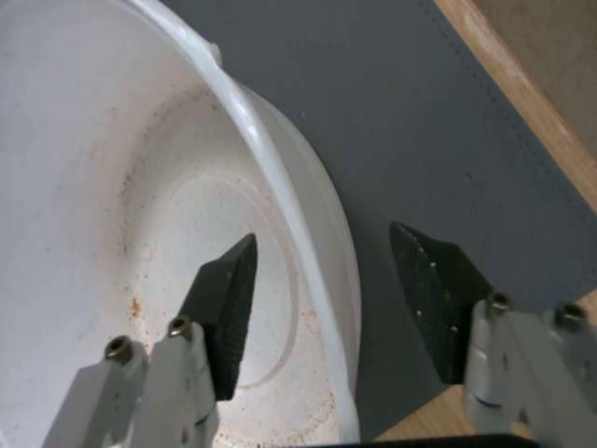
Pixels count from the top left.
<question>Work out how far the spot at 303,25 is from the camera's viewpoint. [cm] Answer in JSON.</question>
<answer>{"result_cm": 17.3}</answer>
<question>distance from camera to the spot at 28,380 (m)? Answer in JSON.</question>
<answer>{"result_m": 0.181}</answer>
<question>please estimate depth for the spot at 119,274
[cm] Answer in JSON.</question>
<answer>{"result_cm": 20.6}</answer>
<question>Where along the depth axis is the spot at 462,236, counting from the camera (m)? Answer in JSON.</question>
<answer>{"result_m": 0.158}</answer>
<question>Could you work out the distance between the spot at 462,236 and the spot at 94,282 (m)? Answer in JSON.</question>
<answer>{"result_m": 0.229}</answer>
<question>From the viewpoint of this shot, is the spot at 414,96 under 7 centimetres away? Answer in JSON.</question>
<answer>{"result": false}</answer>
